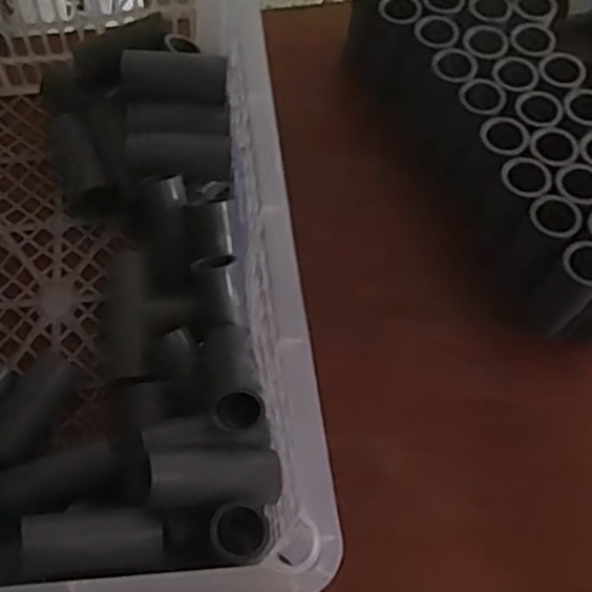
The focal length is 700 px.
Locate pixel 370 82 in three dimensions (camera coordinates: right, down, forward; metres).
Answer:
(0.051, -0.158, 0.541)

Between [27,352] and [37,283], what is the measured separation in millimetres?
50

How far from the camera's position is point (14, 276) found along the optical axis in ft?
1.470

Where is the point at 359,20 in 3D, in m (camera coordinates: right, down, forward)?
(0.043, -0.202, 0.538)

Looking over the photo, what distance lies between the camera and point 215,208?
1.397 feet

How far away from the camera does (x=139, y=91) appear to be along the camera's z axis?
0.439 metres

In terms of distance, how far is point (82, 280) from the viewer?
454 millimetres

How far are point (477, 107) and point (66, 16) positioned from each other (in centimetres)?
28.5

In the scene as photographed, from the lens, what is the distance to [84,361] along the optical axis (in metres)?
0.427

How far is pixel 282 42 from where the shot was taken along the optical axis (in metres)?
0.568

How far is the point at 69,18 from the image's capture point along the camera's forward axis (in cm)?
48.8

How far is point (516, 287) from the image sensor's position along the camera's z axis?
46.1cm

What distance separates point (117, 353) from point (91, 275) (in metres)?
0.070

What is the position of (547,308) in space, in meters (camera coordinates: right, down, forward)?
(0.151, 0.009, 0.455)

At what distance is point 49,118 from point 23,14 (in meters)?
0.072

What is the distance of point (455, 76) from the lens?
478mm
